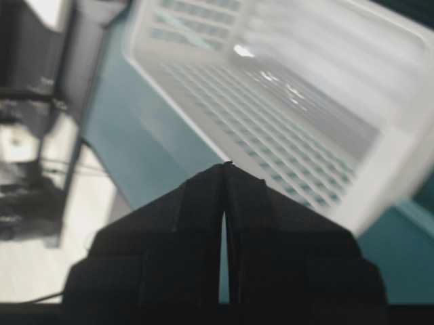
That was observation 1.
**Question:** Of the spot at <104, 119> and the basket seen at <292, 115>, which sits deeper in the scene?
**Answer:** spot at <104, 119>

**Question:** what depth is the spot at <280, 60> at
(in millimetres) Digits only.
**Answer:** 427

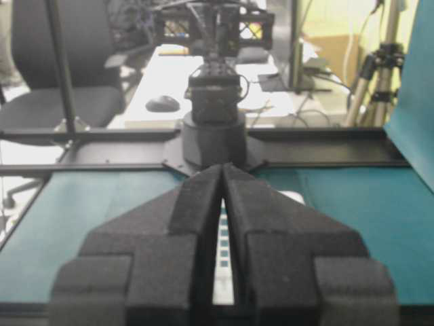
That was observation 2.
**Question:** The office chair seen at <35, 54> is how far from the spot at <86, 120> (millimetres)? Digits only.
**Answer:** 428

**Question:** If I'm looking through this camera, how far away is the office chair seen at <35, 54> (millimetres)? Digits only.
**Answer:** 1689

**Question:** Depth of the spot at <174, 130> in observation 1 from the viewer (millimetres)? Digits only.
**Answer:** 574

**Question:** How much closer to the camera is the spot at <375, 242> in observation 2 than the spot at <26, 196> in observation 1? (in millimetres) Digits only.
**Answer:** 278

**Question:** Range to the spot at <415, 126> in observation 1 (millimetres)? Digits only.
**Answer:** 232

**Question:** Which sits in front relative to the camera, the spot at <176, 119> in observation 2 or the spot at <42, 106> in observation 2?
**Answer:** spot at <176, 119> in observation 2

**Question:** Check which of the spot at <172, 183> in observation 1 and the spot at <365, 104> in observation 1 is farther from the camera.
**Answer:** spot at <172, 183> in observation 1

